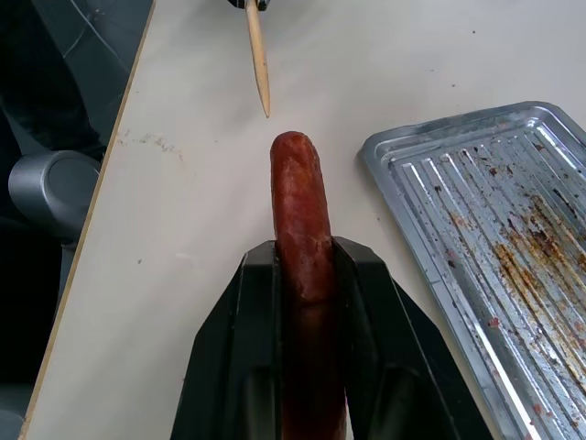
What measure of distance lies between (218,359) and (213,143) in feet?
0.65

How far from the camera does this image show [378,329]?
6.2 centimetres

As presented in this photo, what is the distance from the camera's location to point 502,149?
0.23 metres

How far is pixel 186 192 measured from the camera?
0.22 m

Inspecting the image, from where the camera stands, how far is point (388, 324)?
6.3 centimetres

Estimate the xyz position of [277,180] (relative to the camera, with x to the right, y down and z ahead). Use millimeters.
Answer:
(-3, -11, 100)

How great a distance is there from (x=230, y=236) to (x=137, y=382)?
0.286 feet

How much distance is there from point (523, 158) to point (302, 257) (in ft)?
0.68

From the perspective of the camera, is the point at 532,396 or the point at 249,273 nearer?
the point at 249,273

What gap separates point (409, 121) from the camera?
0.25m

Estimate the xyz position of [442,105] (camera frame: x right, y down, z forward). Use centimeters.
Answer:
(11.2, -8.2, 26.1)

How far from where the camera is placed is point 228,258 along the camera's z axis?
0.20 m

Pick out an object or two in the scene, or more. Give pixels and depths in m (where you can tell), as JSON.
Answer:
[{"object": "sausage", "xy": [300, 197], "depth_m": 0.095}, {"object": "skewer", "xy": [257, 57]}]

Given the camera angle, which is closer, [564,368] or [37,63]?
[564,368]

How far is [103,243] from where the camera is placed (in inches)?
8.04

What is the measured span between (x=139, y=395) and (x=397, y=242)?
6.13 inches

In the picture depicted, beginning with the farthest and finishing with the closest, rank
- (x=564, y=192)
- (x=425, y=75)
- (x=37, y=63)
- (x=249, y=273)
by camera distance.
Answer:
(x=37, y=63) → (x=425, y=75) → (x=564, y=192) → (x=249, y=273)

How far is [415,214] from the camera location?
0.682 ft
